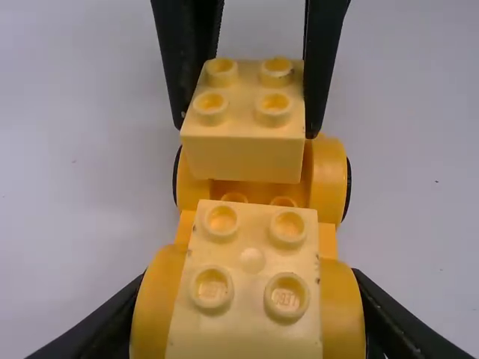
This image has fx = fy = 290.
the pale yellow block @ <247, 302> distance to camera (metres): 0.063
